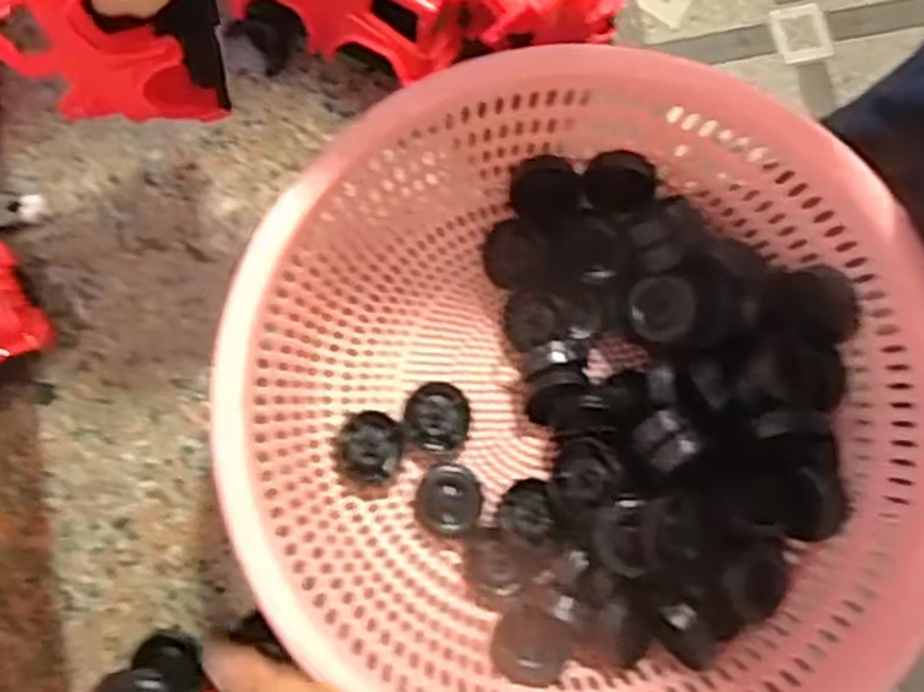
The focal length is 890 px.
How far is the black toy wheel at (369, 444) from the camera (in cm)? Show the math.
Opposite edges: (369, 410), (369, 487)
Real size ≈ 5.0 cm
Size in pixels = 487 - 410 = 77 px
Distance = focal length · real size / size in pixels = 890 · 5.0 / 77 = 57.8 cm
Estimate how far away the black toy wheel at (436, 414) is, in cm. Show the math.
Opposite edges: (436, 381), (436, 455)
Real size ≈ 4.9 cm
Size in pixels = 455 - 381 = 74 px
Distance = focal length · real size / size in pixels = 890 · 4.9 / 74 = 58.9 cm
